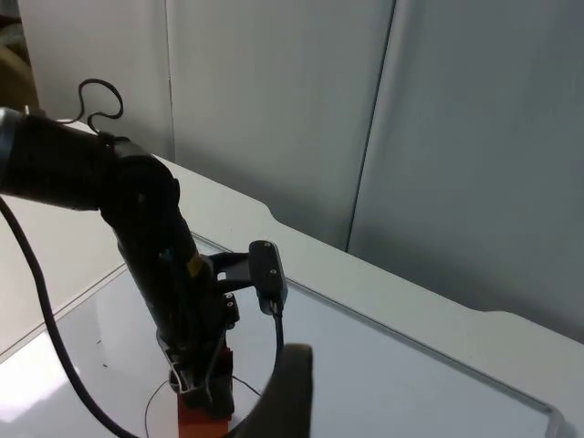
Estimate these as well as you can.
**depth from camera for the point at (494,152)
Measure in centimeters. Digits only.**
72.1

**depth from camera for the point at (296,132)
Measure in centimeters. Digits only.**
89.0

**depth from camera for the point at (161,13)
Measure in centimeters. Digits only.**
92.6

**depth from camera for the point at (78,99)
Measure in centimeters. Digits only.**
117.0

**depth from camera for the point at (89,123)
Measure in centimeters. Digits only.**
115.6

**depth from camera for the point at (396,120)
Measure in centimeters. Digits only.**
77.7

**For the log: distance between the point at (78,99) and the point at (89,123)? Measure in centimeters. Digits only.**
6.3

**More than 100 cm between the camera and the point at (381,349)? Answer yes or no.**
no

